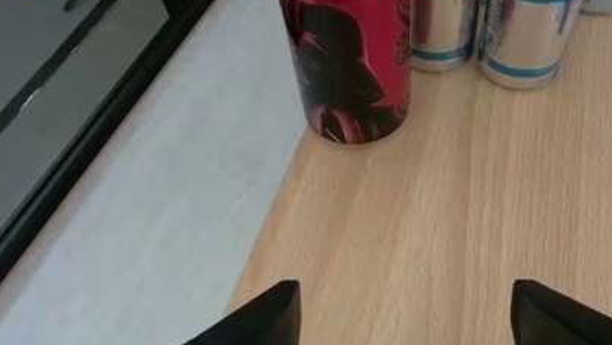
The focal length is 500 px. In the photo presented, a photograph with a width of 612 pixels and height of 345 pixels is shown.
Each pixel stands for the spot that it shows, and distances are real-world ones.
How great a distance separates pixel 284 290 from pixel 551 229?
198 millimetres

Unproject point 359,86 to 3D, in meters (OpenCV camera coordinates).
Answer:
(0.028, -0.043, 0.256)

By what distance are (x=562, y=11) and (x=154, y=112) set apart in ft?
1.381

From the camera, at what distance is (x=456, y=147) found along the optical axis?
0.287 meters

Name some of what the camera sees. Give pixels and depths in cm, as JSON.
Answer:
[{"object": "bare board", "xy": [477, 239], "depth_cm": 24.9}]

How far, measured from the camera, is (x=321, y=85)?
10.34 inches

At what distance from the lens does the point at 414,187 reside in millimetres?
275

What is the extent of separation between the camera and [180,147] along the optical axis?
52.1 centimetres

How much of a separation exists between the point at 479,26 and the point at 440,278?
17.1cm

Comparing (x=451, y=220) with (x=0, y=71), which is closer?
(x=451, y=220)

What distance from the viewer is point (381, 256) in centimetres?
25.2

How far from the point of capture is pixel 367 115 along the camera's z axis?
274 millimetres

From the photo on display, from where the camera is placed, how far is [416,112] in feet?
1.010

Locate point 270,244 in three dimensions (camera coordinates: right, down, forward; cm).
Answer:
(-1.8, 3.9, 26.6)

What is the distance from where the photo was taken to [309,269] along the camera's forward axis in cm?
25.4

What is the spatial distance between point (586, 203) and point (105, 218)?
1.342ft

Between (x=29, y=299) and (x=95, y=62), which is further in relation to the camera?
(x=95, y=62)

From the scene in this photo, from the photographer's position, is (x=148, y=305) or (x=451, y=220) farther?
(x=148, y=305)
